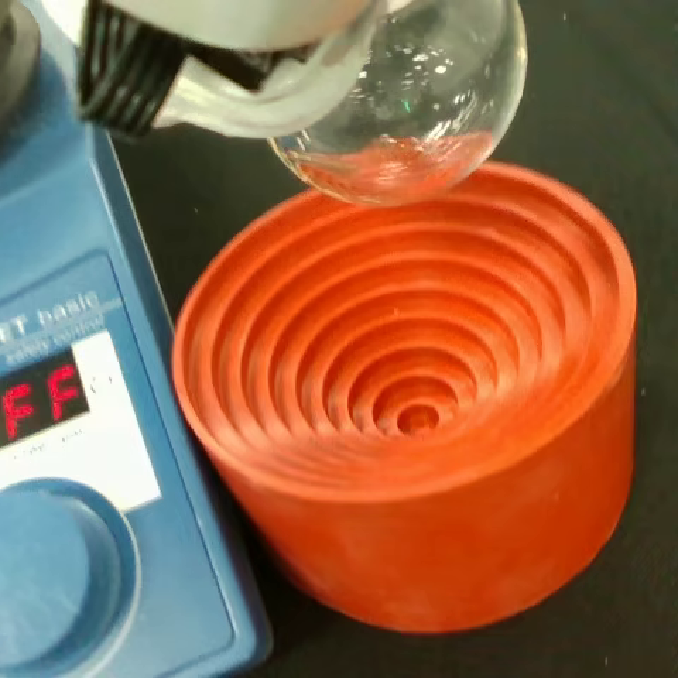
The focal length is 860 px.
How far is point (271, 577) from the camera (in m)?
0.194
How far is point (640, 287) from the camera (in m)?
0.225
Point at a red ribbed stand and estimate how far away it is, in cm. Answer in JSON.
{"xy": [406, 377], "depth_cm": 20.2}
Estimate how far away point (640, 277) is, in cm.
22.7
